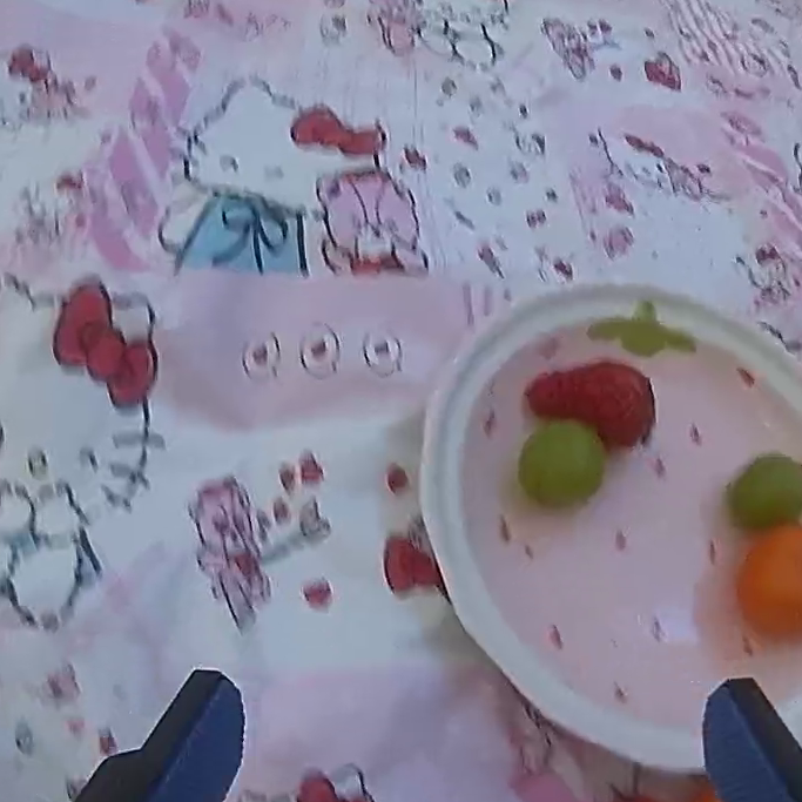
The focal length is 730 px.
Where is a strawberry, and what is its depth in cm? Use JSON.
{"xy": [606, 396], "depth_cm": 26.6}
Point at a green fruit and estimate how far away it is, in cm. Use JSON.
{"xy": [560, 459], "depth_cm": 25.5}
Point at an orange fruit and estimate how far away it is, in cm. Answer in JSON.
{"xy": [789, 586], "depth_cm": 24.6}
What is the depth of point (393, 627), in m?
0.23
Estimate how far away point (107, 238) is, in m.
0.23
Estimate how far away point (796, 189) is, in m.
0.36
